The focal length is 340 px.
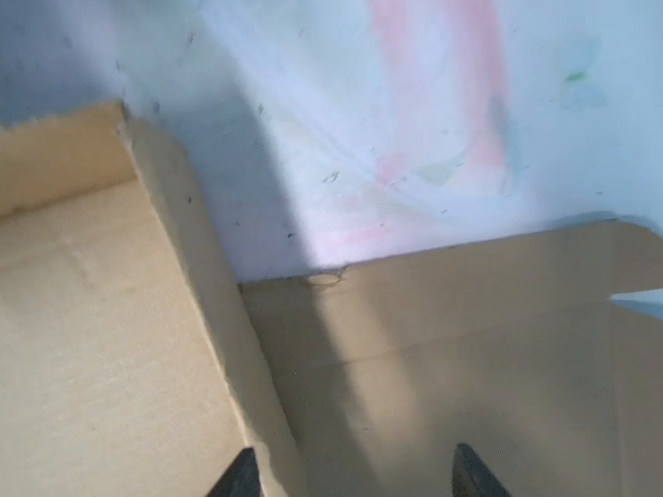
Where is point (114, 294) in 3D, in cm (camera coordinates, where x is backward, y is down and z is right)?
(-17.1, 2.2, -10.4)

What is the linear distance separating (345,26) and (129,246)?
152 millimetres

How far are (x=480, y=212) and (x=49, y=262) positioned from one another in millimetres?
224

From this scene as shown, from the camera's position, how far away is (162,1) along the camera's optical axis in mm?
172

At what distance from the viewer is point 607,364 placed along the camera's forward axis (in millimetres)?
219

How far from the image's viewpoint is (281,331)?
184 millimetres

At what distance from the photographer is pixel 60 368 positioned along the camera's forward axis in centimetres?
16.7

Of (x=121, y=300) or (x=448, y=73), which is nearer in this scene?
(x=121, y=300)

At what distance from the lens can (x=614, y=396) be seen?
0.221 m

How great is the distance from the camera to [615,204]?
0.219 metres

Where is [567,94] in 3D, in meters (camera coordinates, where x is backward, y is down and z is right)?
(-0.211, -0.090, 0.148)

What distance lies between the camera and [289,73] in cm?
18.3

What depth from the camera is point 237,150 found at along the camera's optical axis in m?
0.179

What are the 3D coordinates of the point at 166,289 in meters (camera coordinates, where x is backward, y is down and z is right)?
(-0.174, 0.020, -0.081)

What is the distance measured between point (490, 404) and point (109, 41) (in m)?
0.273

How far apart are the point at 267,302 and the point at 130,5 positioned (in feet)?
0.474

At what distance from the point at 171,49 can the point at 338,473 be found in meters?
0.225

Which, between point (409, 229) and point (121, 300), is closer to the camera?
point (121, 300)

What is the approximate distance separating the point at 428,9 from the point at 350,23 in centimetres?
4.6

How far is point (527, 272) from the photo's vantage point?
208 mm
